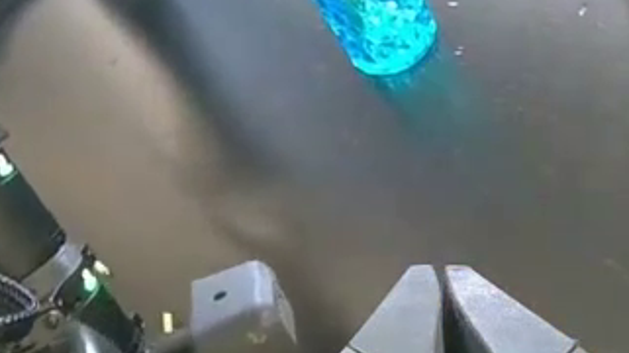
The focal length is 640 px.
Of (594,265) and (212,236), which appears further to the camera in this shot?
(212,236)

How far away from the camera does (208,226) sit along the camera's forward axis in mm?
453

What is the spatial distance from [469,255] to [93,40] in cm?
47.6

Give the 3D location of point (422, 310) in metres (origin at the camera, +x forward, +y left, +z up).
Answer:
(0.084, -0.015, -0.018)

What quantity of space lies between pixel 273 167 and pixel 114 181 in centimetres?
15.3

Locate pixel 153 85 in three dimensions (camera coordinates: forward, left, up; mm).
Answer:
(573, 137, 79)

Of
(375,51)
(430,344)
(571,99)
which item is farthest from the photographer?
(375,51)

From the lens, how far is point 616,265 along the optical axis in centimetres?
30.1

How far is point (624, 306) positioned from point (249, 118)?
0.980ft

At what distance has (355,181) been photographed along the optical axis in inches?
16.13

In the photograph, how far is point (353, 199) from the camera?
40.4cm

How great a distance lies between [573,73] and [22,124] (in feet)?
1.708

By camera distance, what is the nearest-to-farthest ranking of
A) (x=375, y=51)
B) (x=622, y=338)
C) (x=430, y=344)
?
(x=430, y=344) → (x=622, y=338) → (x=375, y=51)

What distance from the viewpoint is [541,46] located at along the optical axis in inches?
15.35

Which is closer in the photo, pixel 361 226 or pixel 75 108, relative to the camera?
pixel 361 226

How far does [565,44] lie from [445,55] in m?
0.080

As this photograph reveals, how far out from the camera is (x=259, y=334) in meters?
0.293

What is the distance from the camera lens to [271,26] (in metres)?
0.535

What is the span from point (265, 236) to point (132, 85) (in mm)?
242

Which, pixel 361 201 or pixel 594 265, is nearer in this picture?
pixel 594 265

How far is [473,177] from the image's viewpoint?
1.208 ft

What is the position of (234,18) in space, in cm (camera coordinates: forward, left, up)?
(56.5, 6.7, 13.6)

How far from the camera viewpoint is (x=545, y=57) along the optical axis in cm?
38.5
